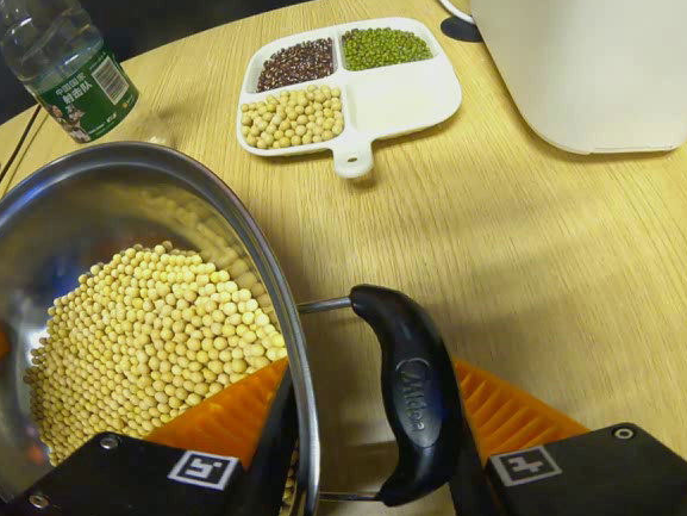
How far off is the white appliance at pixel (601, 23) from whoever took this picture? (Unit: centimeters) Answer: 9.9
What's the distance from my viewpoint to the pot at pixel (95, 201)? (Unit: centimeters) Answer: 18.3
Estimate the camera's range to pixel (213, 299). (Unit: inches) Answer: 7.3
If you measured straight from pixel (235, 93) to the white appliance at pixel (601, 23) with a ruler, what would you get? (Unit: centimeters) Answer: 28.5
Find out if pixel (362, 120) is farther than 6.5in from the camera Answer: Yes.
